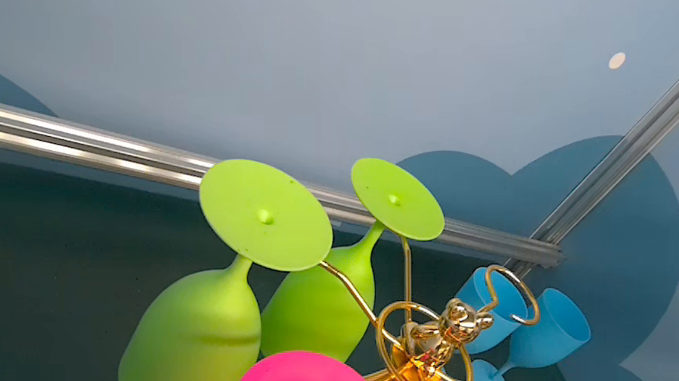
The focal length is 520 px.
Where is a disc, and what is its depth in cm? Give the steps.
Position in the image: (266, 216)
Edges: (202, 179), (327, 251)
Size in pixels = sqrt((327 - 202)**2 + (251 - 179)**2) = 144 px
Physical size ~ 7.3 cm
Depth = focal length * physical size / size in pixels = 520 * 7.3 / 144 = 26.4 cm
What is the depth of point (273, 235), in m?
0.273
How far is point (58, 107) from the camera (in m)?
0.560
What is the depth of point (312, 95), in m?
0.653
